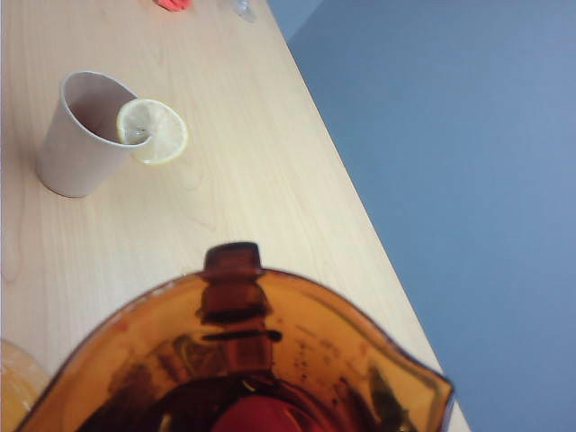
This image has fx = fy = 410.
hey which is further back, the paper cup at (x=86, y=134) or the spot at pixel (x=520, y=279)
spot at pixel (x=520, y=279)
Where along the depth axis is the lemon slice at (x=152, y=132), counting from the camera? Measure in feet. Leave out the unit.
1.1
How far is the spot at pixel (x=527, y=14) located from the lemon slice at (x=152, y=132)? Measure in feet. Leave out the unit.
4.9
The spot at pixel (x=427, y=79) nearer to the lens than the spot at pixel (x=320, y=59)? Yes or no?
yes
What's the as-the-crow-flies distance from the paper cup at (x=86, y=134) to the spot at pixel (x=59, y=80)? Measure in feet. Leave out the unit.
0.6
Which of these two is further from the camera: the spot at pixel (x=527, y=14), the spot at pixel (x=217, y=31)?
spot at pixel (x=527, y=14)
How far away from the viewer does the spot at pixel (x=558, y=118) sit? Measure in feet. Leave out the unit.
4.1
